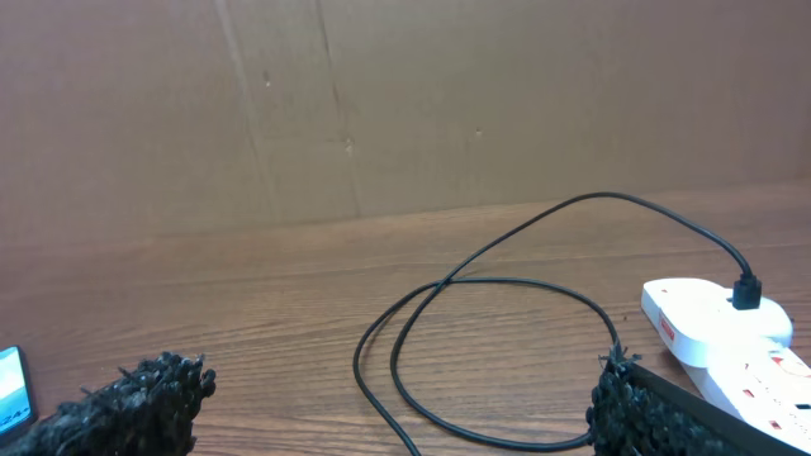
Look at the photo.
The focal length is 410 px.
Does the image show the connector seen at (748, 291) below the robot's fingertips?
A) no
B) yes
A) no
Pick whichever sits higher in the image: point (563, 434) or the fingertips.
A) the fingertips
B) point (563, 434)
A) the fingertips
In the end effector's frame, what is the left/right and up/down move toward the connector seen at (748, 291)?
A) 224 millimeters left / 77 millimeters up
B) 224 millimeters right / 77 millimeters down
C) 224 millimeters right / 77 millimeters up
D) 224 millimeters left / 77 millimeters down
B) 224 millimeters right / 77 millimeters down
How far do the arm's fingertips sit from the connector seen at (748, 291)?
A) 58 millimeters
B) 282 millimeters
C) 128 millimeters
B) 282 millimeters
